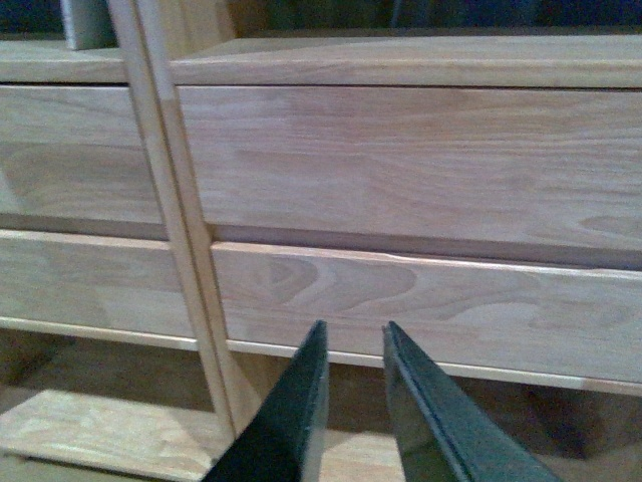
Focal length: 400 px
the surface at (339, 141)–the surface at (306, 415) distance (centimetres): 28.3
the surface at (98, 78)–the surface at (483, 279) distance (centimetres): 38.5
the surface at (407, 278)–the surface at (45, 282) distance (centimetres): 43.3
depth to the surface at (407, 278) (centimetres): 39.1
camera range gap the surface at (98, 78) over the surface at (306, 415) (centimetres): 26.6
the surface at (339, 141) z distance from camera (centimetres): 32.6
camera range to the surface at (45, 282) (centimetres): 48.5
